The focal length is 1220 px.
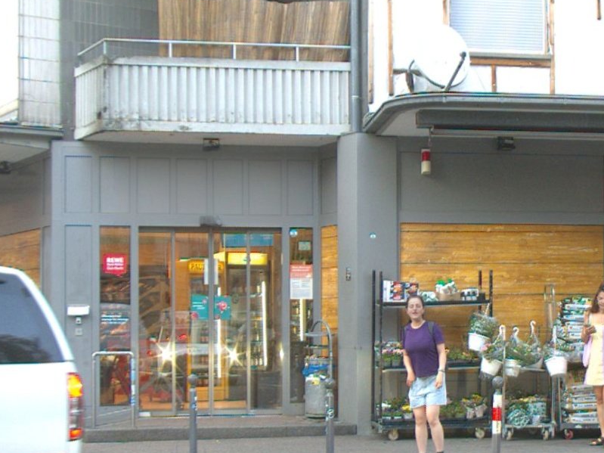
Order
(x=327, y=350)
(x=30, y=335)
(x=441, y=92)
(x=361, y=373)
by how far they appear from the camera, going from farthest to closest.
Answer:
(x=327, y=350) → (x=361, y=373) → (x=441, y=92) → (x=30, y=335)

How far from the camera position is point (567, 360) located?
44.6 ft

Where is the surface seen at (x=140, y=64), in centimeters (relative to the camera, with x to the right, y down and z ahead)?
(-190, -183, 1485)

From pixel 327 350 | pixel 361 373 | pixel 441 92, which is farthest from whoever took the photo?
pixel 327 350

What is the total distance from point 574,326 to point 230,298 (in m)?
4.47

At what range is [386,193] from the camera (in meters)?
14.7

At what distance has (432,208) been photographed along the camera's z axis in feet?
48.7

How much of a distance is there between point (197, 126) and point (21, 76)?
7.65 ft

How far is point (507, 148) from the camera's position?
14884mm

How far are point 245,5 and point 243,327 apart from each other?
5402 millimetres

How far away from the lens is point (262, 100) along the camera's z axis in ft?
49.2

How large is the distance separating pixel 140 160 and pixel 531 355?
543cm

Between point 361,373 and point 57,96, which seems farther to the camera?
point 57,96

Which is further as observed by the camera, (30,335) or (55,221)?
(55,221)

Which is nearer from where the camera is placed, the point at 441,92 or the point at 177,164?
the point at 441,92

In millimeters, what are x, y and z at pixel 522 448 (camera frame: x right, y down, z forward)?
(2346, 2251, 12758)

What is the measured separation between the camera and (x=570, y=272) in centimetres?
1493

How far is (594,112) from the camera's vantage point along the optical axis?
13.3 m

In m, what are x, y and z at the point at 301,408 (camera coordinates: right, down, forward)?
(-0.01, 2.22, 15.59)

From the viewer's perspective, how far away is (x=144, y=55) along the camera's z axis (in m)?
16.2

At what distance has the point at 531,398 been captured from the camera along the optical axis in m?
13.8

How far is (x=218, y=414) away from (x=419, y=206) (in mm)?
3613

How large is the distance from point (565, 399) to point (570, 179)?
2.68m
